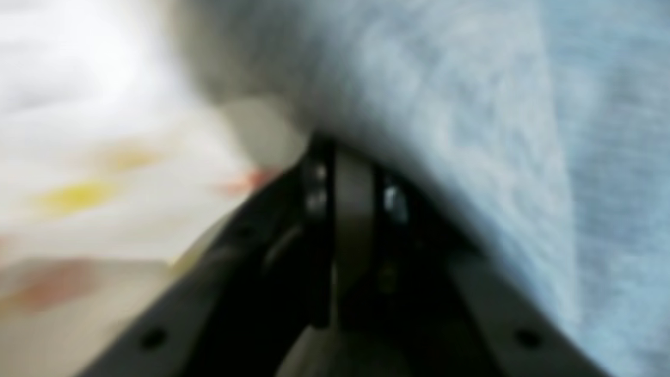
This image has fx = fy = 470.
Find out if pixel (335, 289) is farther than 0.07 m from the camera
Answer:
yes
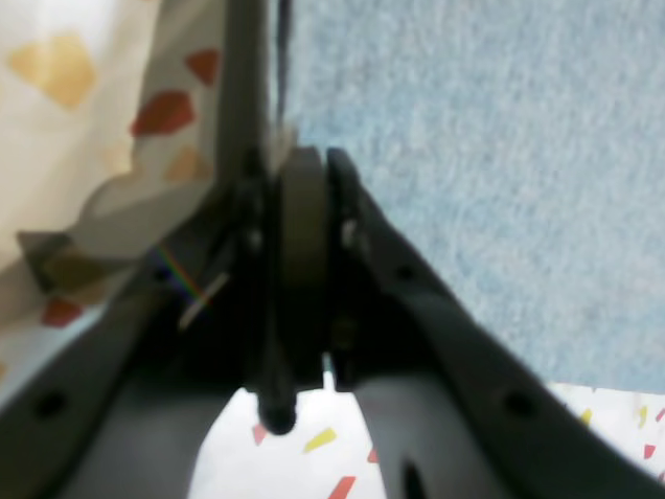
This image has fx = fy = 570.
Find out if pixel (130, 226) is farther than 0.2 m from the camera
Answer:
no
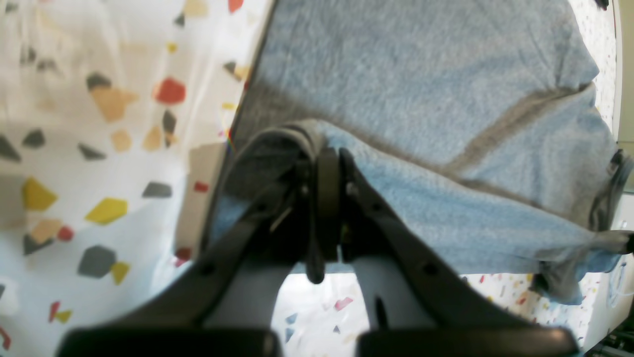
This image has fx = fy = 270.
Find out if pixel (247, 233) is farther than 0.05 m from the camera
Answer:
yes
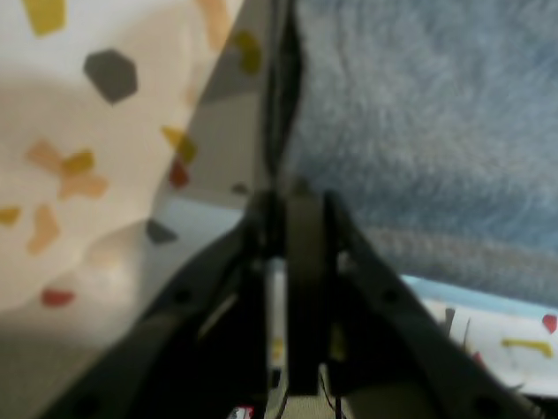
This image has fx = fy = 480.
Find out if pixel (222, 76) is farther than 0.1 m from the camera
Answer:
yes
